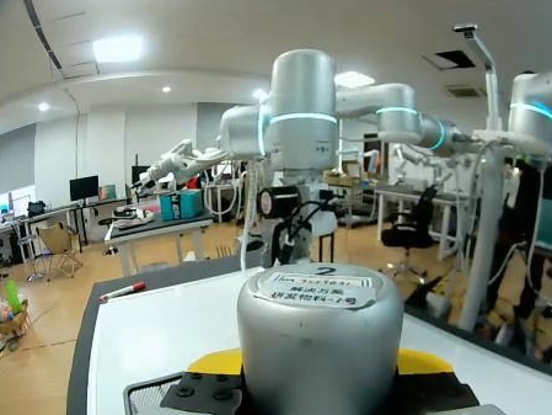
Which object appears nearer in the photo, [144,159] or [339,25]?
[339,25]

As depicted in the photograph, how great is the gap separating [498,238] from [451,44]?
2.609 meters

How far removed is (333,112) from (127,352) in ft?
1.720

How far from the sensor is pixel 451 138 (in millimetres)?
794

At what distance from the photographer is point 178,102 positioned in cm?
468.3

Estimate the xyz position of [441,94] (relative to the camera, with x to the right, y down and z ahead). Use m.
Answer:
(2.858, -2.189, 3.712)

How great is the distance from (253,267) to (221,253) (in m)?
2.492

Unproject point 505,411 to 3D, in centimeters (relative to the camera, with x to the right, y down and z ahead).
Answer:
(27.8, 25.5, 14.8)

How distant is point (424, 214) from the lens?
7.350 ft

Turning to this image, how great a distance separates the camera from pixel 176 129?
15.551ft

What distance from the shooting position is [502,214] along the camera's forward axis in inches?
30.70

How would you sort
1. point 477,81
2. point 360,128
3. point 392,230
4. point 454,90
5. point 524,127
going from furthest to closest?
point 360,128 > point 454,90 > point 477,81 > point 392,230 > point 524,127

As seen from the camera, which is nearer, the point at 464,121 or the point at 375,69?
the point at 375,69

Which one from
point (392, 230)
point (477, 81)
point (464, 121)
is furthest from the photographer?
point (464, 121)

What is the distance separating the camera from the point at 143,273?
0.711m

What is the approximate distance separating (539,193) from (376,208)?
13.360 feet

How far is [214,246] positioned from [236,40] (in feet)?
8.792

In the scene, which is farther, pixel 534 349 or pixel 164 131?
pixel 164 131

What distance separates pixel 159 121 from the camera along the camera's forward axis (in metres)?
4.536

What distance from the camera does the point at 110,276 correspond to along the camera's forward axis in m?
2.592

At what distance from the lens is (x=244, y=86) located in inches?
169.61

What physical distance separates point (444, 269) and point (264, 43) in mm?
3479

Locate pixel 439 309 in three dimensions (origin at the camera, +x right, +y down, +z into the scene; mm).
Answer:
(851, 531, 1097)
